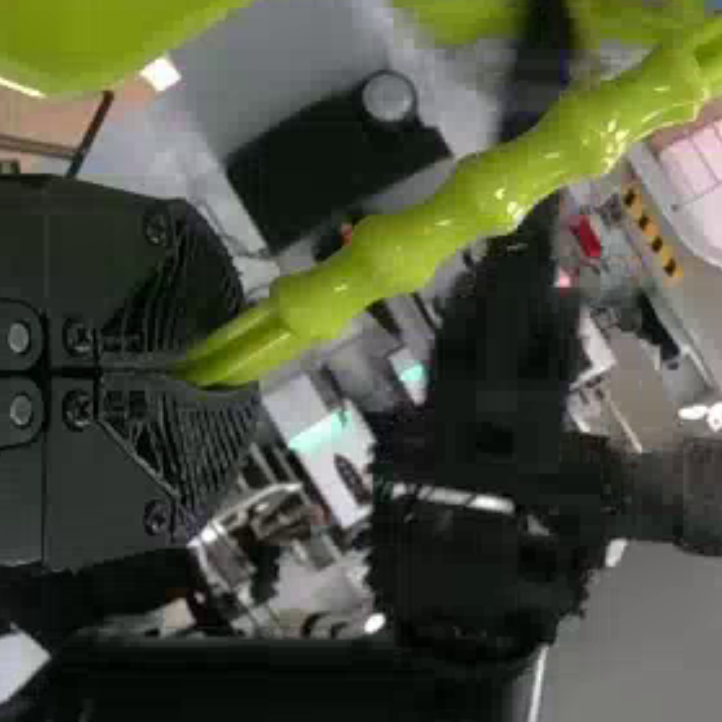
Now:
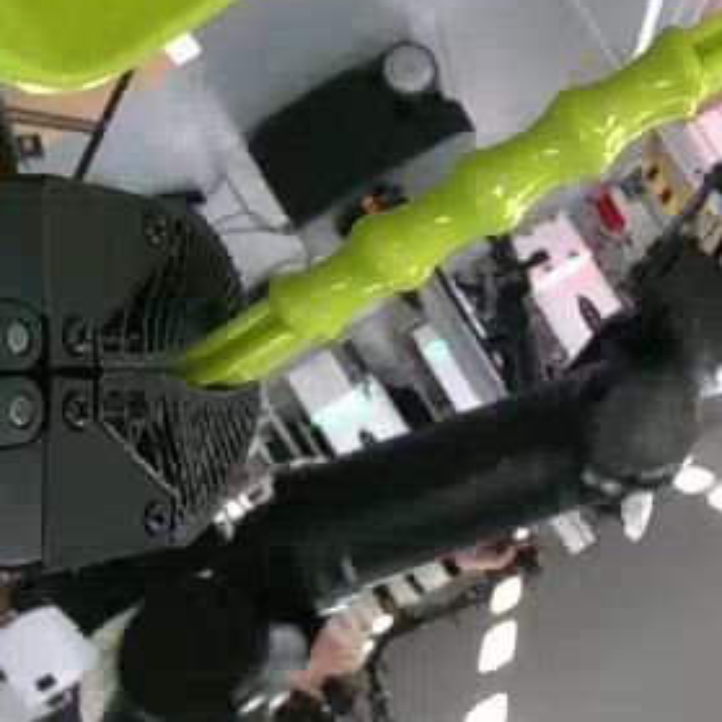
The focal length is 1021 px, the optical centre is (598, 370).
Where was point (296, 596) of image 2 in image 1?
moved
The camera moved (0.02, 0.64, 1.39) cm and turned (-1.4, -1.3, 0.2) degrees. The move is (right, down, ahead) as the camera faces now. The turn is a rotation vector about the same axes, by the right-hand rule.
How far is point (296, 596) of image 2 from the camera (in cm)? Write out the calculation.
In image 1: it moved, so can't triangulate
Depth: about 53.3 cm
